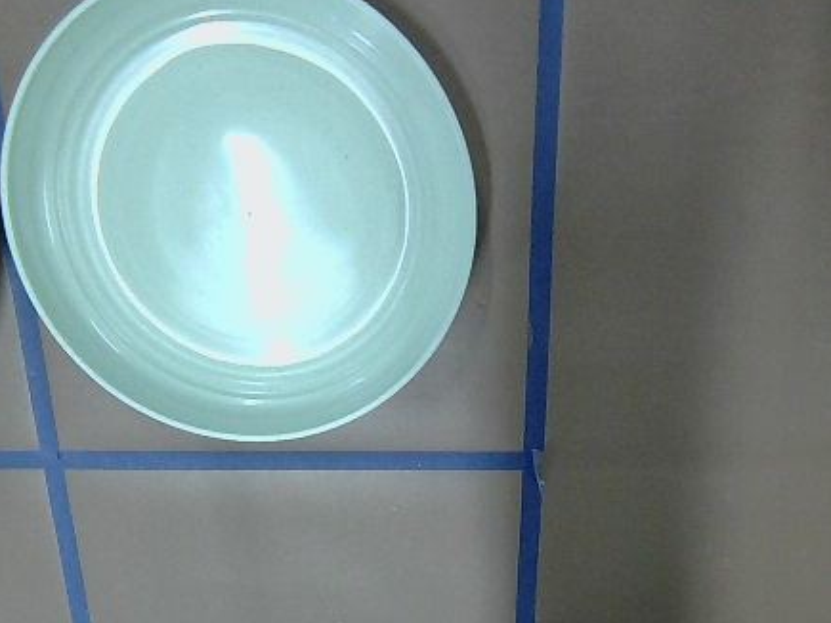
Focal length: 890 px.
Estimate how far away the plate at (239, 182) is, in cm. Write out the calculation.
Physical size ~ 19.4 cm
Edges: (3, 158), (474, 237)
Size in the image = sqrt((474 - 3)**2 + (237 - 158)**2) = 478 px
Depth = focal length * physical size / size in the image = 890 * 19.4 / 478 = 36.1 cm
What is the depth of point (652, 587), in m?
0.458
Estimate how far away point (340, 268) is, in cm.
39.4
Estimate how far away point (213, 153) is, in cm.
37.7
